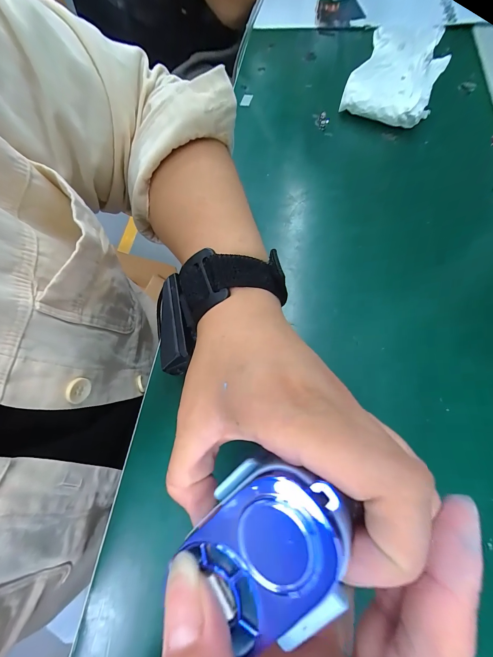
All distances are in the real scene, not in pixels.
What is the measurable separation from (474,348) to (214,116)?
1.602ft

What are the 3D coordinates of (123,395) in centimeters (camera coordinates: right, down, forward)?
(-9.7, 5.3, 20.9)

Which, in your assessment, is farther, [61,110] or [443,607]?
[61,110]

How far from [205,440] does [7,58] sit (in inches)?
8.50

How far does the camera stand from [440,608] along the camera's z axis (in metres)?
0.073

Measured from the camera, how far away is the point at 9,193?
0.462 ft

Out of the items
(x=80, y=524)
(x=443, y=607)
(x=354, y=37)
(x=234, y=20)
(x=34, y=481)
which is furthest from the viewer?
(x=234, y=20)

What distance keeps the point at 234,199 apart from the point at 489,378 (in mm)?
492

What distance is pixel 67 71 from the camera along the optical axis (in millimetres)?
158

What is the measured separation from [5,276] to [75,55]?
0.483 feet

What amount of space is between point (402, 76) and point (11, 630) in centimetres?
52.1

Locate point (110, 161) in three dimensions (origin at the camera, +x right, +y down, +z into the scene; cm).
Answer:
(-10.0, -12.2, 19.4)

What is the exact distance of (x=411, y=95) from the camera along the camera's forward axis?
0.274 meters

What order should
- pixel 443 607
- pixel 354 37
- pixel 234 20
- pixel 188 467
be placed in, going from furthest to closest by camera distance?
pixel 234 20 > pixel 354 37 > pixel 188 467 > pixel 443 607

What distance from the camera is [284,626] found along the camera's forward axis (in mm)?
76

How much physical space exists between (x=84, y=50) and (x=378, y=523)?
0.939 feet

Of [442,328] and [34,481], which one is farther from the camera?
[442,328]

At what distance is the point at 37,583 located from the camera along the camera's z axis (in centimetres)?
15.2

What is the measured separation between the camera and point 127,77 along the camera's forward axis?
0.184m

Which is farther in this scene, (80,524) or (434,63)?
(434,63)

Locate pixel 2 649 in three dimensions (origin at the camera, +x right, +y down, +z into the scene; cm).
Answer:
(-12.9, 17.1, 14.1)

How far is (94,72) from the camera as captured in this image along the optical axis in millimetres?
170

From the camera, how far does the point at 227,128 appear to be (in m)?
0.196
